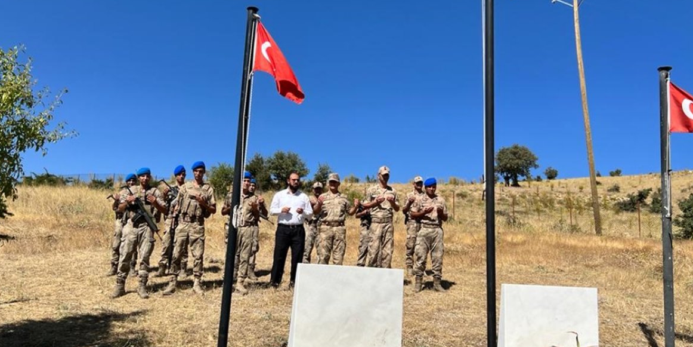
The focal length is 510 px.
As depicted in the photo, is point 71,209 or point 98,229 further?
point 71,209

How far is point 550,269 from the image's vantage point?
12268 mm

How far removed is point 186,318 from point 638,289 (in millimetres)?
8688

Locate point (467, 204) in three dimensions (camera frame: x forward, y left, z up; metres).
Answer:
(32.99, -7.77, -2.00)

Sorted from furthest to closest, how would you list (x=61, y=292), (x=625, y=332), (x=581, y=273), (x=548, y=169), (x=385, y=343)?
(x=548, y=169) → (x=581, y=273) → (x=61, y=292) → (x=625, y=332) → (x=385, y=343)

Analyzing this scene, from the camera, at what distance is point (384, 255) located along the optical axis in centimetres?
961

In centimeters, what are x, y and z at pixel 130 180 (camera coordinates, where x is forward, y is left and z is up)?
(945, 402, -13)

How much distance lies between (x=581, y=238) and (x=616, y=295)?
8.08 meters

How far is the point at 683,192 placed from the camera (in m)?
38.2

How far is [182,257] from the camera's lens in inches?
347

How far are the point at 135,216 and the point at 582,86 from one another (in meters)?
16.8

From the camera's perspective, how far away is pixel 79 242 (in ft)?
46.7

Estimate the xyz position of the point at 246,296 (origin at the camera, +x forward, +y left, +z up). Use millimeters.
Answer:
(8187, 1622, -1982)

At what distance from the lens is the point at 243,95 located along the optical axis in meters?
5.14

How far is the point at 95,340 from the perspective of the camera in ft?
18.9

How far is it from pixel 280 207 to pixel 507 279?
5281 mm

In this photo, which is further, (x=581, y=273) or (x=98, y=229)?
(x=98, y=229)

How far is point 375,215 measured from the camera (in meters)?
9.71

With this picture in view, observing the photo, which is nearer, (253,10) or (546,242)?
(253,10)

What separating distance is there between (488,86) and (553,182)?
48.9 meters

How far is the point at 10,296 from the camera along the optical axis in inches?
318

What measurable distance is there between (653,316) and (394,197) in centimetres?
454

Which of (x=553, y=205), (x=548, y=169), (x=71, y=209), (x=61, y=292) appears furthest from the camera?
(x=548, y=169)
